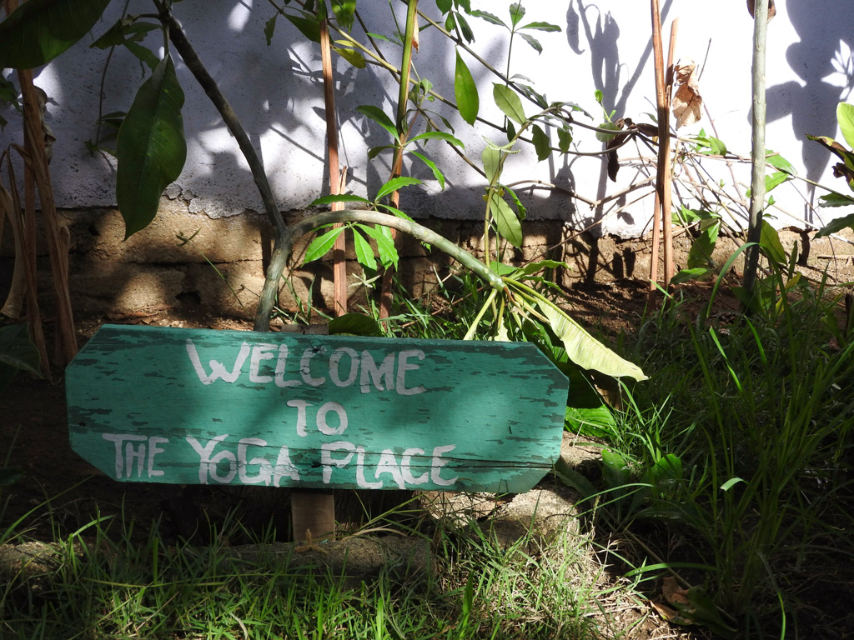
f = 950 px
If I'm looking through this camera, how far away is the vine stem near column 251, row 162? Measure in feet. Answer in a sentence. The distance between the camera and the vine stem near column 251, row 162 comes out to 3.7 feet.
Estimate the camera's range to the green leaf near column 149, row 147. Measure in feet. Answer in a sentence. The camera is separated from the green leaf near column 149, row 147 by 3.2 feet.
Which one is less deep in the scene, the bamboo stake near column 333, row 173 or the green wooden sign? Answer in a sentence. Between the bamboo stake near column 333, row 173 and the green wooden sign, the one more in the foreground is the green wooden sign.
Figure out whether the spot at column 241, row 230 or the spot at column 640, row 218 is nearer the camera. Answer in a sentence. The nearer to the camera, of the spot at column 640, row 218 and the spot at column 241, row 230, is the spot at column 241, row 230.
What's the distance to the spot at column 791, row 145 from the camera position? Measure in feet. Answer in a sentence. The distance between the lens and the spot at column 791, row 145 is 7.0 feet.
Need depth of the spot at column 204, row 21 from the camera. Measure in feet. Answer in a sentence. The spot at column 204, row 21 appears at a camera distance of 5.3 feet.
